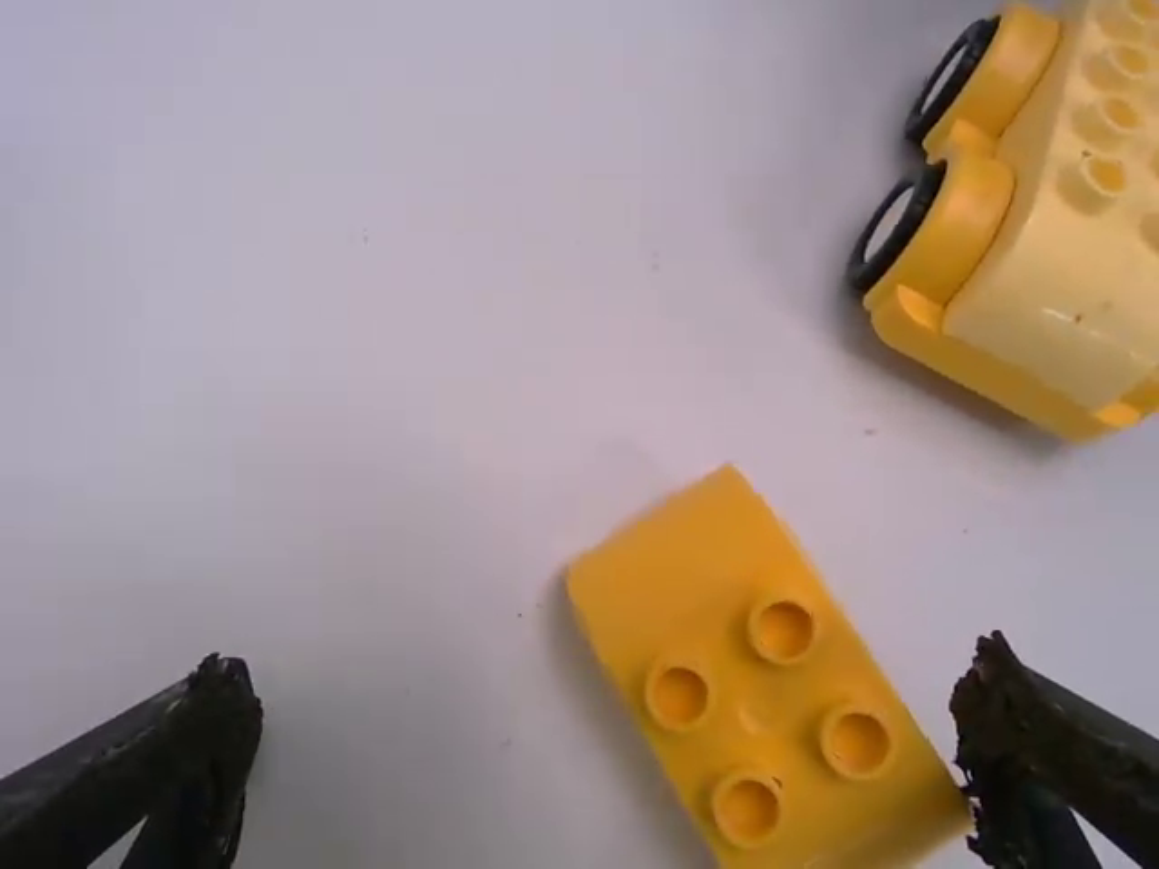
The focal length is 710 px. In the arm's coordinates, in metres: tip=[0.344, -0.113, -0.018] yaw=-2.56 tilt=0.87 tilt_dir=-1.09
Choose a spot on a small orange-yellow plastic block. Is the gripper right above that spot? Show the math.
Small orange-yellow plastic block: pixel (725, 623)
Spot straight below the gripper: (583, 705)
Offset right in the picture ≈ 0.017 m
Offset up in the picture ≈ 0.010 m
Picture right, in the arm's axes = (cos(yaw), sin(yaw)) = (cos(-2.56), sin(-2.56)) = (-0.836, -0.549)
Picture up, in the arm's axes = (-sin(yaw), cos(yaw)) = (0.549, -0.836)
Move = offset right · picture right + offset up · picture up = 0.017 · (-0.836, -0.549) + 0.010 · (0.549, -0.836) = (-0.009, -0.018) m
Goal = tip + move = (0.344, -0.113) + (-0.009, -0.018) = (0.335, -0.131) m
Length of the move = √((-0.009)² + (-0.018)²) = 0.02012 m
Lined up (within 0.02 m)? 0.02012 ≥ 0.02, so no
